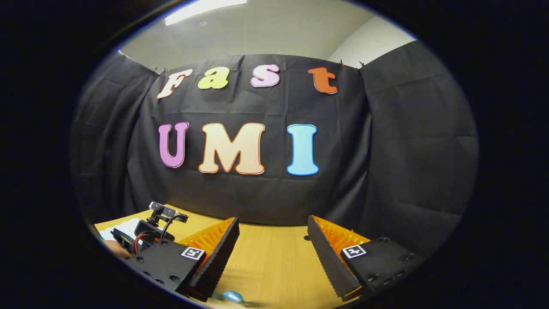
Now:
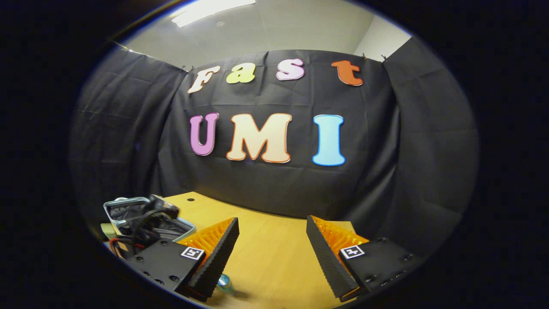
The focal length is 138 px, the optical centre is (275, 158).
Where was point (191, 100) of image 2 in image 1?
[160, 106]
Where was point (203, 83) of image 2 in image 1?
[173, 88]
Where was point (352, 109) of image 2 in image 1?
[326, 118]
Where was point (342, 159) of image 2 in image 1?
[316, 169]
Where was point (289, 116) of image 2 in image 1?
[262, 126]
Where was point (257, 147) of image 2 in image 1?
[230, 159]
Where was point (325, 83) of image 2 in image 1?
[300, 90]
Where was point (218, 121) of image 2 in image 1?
[189, 130]
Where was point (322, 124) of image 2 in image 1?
[295, 134]
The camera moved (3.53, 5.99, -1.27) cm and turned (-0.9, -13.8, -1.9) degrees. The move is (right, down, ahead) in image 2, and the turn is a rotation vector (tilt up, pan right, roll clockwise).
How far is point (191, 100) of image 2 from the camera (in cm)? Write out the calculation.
In image 1: (160, 106)
Lens distortion: too large to triangulate
Depth ≈ 94.2 cm
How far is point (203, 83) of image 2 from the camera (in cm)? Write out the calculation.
In image 1: (173, 88)
Lens distortion: too large to triangulate
Depth ≈ 94.6 cm
